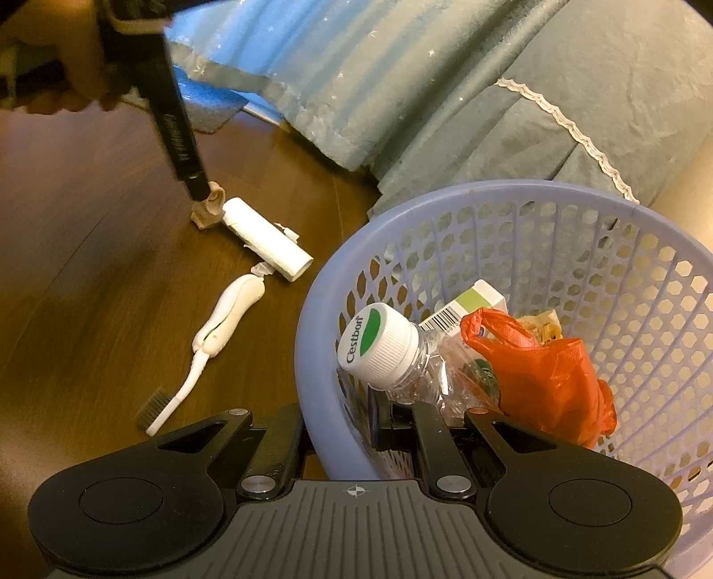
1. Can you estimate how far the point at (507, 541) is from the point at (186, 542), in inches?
~2.1 in
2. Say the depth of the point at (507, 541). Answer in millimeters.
~49 mm
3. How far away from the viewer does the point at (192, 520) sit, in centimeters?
~5.4 cm
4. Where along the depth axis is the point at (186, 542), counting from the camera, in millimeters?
~49 mm
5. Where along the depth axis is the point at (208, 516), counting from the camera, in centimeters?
~5.6 cm
